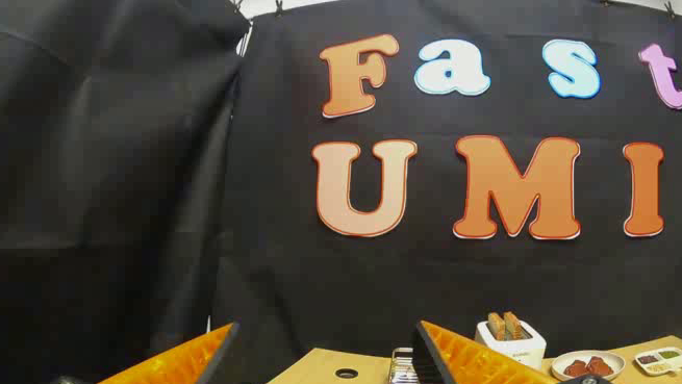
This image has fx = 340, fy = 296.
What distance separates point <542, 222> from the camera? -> 76 cm
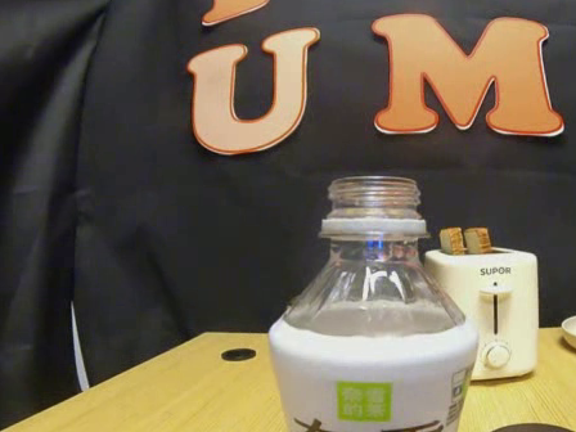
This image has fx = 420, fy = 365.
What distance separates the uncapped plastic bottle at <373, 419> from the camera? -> 8 cm
